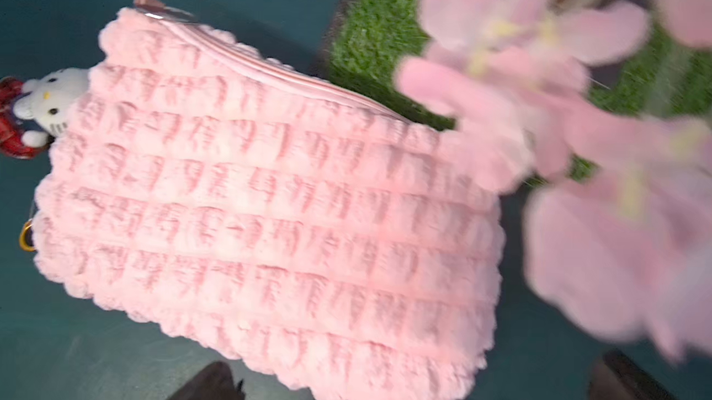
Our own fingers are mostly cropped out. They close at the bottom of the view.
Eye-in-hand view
remaining TCP advance to the pink puffy bag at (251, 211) ... 126 mm
shift to point the gripper at the Hello Kitty plush at (16, 112) ... left by 295 mm / up by 5 mm
lateral gap from the fingertips to the pink puffy bag ... left by 96 mm
the Hello Kitty plush at (16, 112) camera depth ... 275 mm
